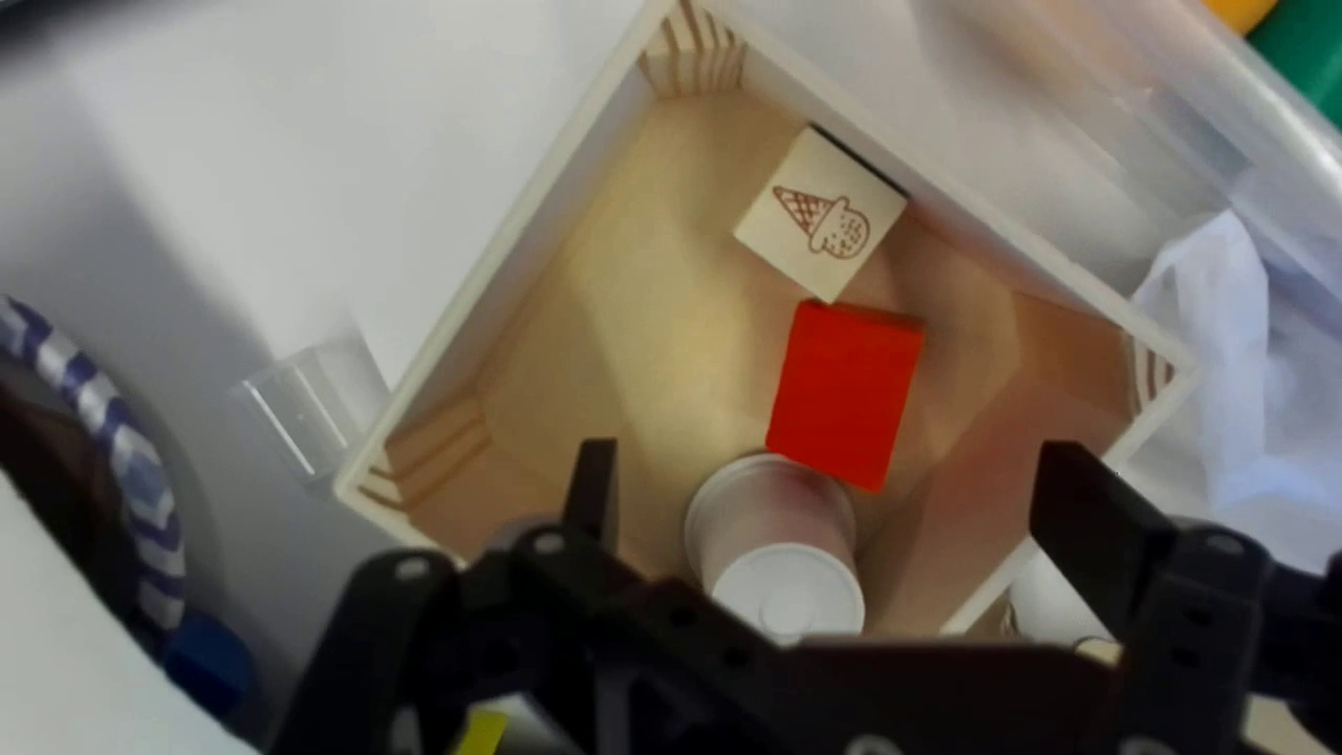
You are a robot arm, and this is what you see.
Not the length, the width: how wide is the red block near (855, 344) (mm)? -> Best guess: 31 millimetres.
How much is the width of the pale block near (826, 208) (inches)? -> 1.2 inches, roughly.
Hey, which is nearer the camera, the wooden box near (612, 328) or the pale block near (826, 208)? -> I'd say the pale block.
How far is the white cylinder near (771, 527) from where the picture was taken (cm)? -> I'd say 19.2 centimetres.
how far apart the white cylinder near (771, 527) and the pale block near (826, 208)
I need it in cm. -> Roughly 7.9 centimetres.
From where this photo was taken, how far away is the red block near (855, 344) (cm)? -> 19.3 centimetres or so.
